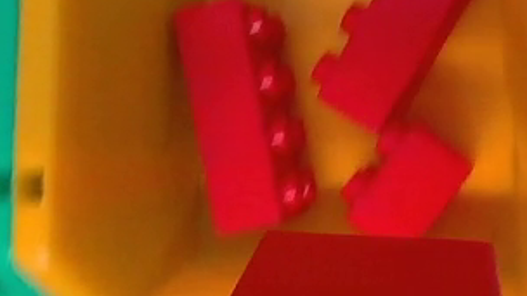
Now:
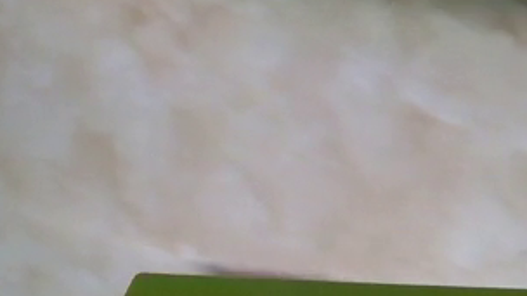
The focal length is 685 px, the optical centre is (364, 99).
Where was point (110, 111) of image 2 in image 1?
out of view
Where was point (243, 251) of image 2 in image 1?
out of view
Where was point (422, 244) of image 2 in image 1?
out of view
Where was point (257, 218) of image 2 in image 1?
out of view
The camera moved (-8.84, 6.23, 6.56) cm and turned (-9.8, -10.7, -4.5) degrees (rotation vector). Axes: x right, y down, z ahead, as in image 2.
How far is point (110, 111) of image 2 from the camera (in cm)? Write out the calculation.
Match in image 1: out of view, so can't triangulate
Depth: about 24.8 cm
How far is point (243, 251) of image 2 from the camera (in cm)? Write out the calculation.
Match in image 1: out of view, so can't triangulate
Depth: about 23.3 cm
